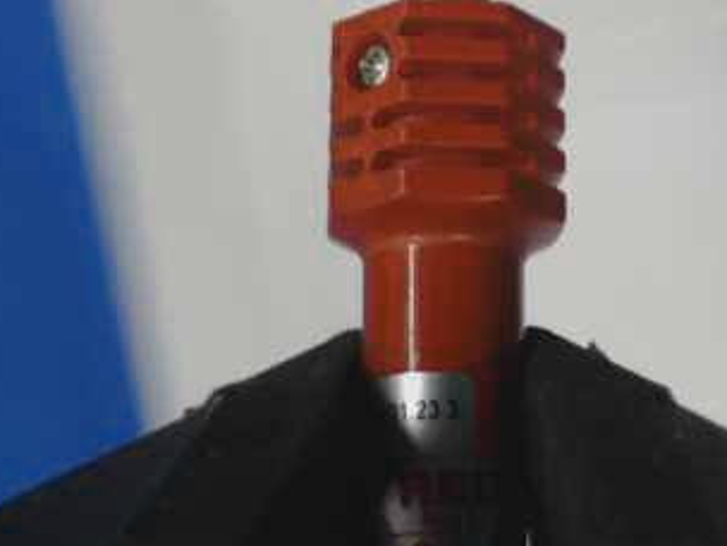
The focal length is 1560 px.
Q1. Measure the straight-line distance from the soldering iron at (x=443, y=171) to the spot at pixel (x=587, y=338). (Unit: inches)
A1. My estimate is 6 in.

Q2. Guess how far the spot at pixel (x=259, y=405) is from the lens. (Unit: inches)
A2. 5 in or so.

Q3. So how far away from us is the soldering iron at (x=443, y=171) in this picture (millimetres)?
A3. That's 147 mm.

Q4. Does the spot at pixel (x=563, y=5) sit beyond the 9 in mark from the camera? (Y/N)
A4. Y

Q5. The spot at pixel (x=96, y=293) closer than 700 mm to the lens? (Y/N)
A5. Y

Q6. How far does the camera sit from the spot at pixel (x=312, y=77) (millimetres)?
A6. Roughly 329 mm from the viewpoint.

